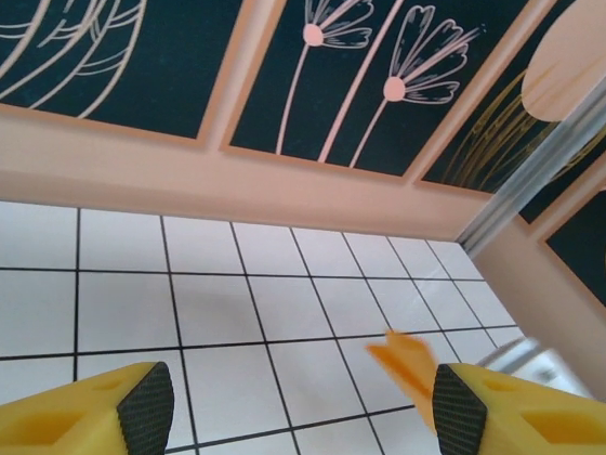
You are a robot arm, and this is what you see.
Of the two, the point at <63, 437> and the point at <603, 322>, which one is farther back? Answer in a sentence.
The point at <603, 322> lies farther out.
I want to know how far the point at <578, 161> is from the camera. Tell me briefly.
Approximately 29.9 in.
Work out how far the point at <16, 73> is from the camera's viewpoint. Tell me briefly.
Maybe 16.2 in.
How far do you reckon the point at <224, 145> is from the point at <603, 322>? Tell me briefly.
Best guess: 26.2 in.
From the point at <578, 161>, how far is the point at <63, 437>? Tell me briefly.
Straight line: 34.9 in.
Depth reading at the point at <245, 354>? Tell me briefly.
About 18.7 in.
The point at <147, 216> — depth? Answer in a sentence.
The camera is 22.0 in from the point at <147, 216>.
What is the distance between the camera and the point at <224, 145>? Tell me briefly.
21.7 in or so.
